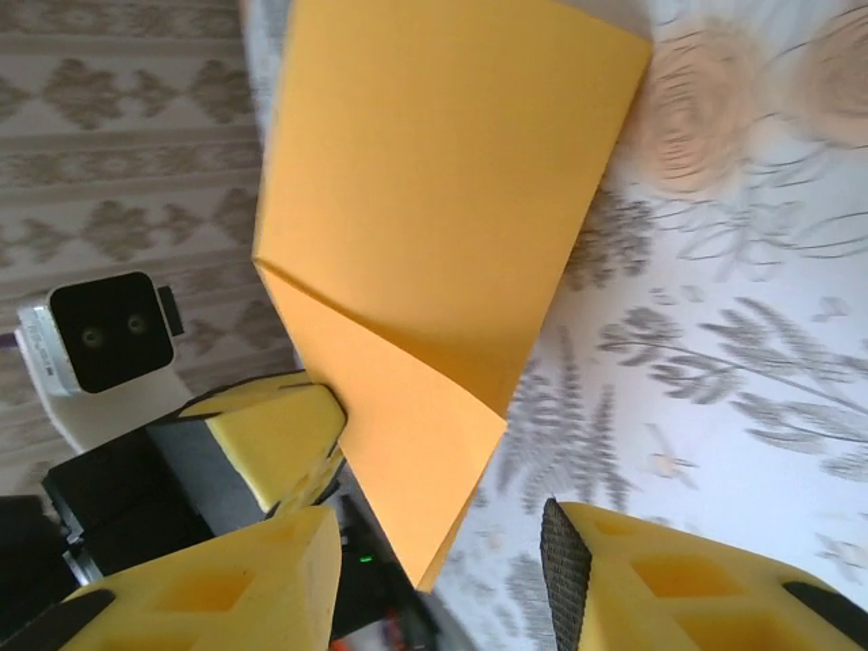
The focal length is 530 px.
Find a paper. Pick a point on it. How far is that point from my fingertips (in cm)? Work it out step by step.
Where the fingertips would meet: at (444, 526), depth ≈ 9.3 cm
Paper: at (448, 129), depth ≈ 14.1 cm
Ahead = object depth − fingertip depth = 14.1 − 9.3 = 4.8 cm
Right of the fingertips ≈ 0.2 cm
Down from the fingertips ≈ -8.8 cm
Distance = √(ahead² + right² + down²) = √(4.8² + 0.2² + (-8.8)²) = 10.0 cm
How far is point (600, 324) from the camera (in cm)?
17.9
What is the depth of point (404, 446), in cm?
16.2
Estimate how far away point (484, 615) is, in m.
0.32
